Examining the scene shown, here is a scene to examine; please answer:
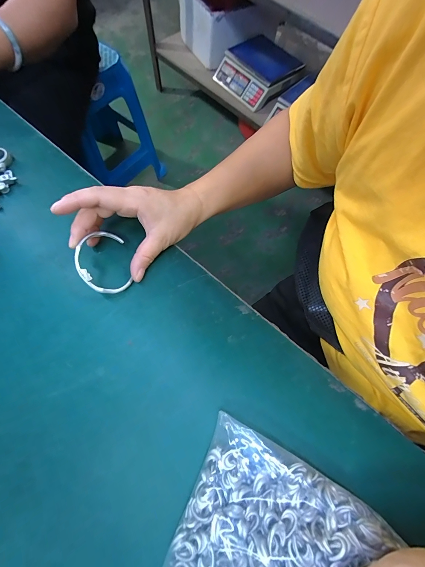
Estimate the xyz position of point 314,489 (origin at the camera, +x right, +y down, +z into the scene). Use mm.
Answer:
(82, 164, 207)

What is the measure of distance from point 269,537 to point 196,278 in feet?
0.732

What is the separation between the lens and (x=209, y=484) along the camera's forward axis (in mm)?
212

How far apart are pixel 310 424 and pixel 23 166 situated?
0.451m

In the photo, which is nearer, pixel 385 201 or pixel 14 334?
pixel 385 201

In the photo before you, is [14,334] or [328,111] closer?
[328,111]

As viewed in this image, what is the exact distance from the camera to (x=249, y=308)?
279 millimetres

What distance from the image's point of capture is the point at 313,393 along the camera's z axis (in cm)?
25.2

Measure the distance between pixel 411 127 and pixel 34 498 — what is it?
379 millimetres

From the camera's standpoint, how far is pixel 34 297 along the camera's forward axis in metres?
0.272

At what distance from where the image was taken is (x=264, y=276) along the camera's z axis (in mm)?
1093

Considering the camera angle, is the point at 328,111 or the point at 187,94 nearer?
the point at 328,111

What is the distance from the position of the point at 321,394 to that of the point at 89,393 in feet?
0.728

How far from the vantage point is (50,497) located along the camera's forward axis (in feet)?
0.701

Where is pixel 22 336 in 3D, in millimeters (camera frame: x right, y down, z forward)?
(-190, 53, 258)

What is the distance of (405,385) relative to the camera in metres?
0.198

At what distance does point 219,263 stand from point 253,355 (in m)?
0.831

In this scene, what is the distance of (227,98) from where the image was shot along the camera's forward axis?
110.8cm

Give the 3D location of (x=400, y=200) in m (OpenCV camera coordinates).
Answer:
(0.120, -0.053, 0.166)

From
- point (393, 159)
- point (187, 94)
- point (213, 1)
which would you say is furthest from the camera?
point (187, 94)

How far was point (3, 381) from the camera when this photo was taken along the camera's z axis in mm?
244

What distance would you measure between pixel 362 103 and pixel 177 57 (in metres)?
1.311

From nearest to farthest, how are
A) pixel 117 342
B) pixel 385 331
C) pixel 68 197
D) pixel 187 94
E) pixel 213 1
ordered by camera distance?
pixel 385 331 < pixel 68 197 < pixel 117 342 < pixel 213 1 < pixel 187 94
